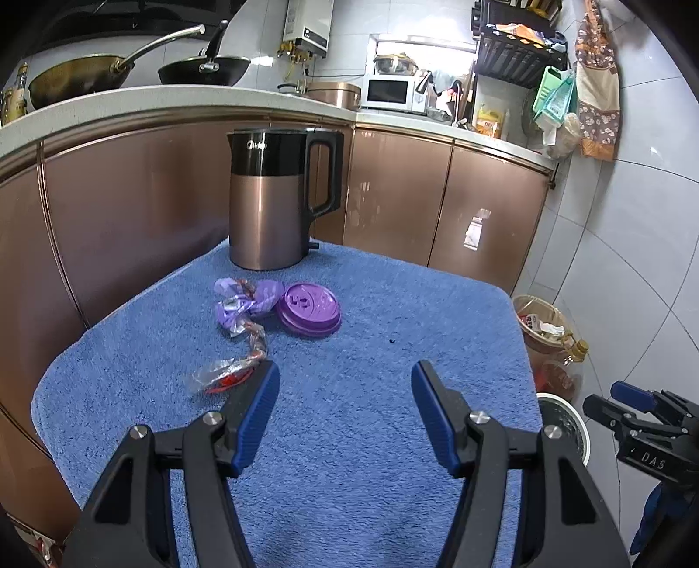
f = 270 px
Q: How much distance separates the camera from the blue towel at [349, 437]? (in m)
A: 0.218 meters
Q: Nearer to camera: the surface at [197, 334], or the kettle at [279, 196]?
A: the surface at [197, 334]
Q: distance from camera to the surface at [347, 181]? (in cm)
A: 120.3 centimeters
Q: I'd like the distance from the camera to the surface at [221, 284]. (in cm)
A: 30.8 centimeters
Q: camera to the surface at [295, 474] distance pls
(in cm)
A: 18.2 centimeters
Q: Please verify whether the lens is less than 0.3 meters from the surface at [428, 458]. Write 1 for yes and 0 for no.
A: 1
